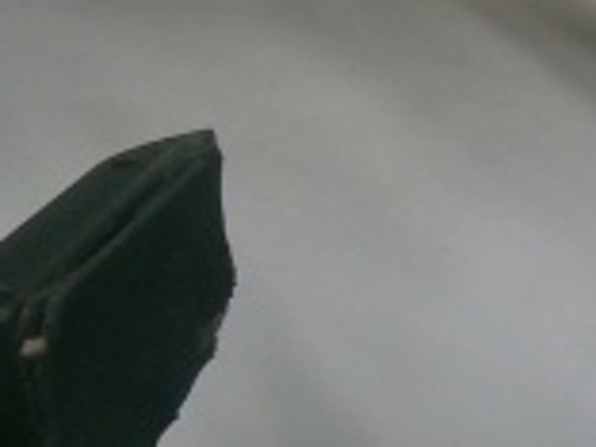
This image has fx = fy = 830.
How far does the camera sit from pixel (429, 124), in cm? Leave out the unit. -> 22.2
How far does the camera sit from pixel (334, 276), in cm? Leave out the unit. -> 18.8
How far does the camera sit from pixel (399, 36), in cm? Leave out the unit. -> 24.9
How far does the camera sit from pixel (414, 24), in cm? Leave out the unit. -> 25.4
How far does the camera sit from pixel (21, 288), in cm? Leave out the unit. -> 7.3
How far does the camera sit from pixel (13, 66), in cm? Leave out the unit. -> 23.5
